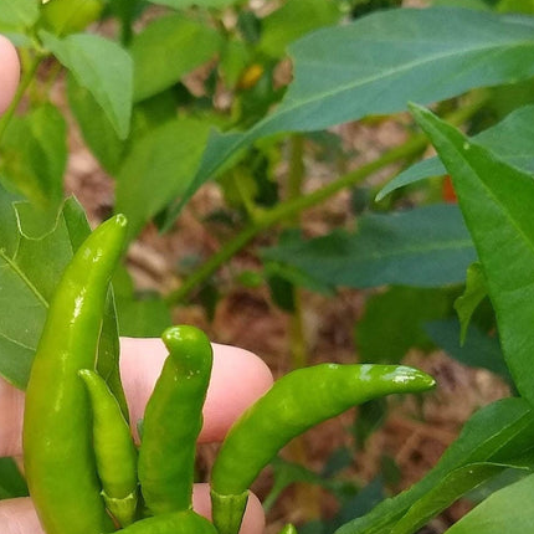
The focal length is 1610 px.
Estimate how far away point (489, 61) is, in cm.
29.5
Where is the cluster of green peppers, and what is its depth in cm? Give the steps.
Pixel: (163, 462)
Endpoints: (27, 405), (427, 389)
Span in the image = √((427 − 27)² + (405 − 389)²) = 400 px
Physical span ≈ 6.5 cm
Distance = focal length × physical span ÷ span in the image = 1610 × 6.5 ÷ 400 = 26.2 cm
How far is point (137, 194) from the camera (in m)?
0.371
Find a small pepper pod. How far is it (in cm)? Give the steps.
Pixel: (288, 424)
Endpoints: (212, 493), (381, 364)
Span in the image = √((381 − 212)² + (493 − 364)²) = 213 px
Physical span ≈ 3.3 cm
Distance = focal length × physical span ÷ span in the image = 1610 × 3.3 ÷ 213 = 24.9 cm
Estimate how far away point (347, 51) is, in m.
0.297
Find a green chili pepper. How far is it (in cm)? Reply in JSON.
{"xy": [70, 407], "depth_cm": 26.0}
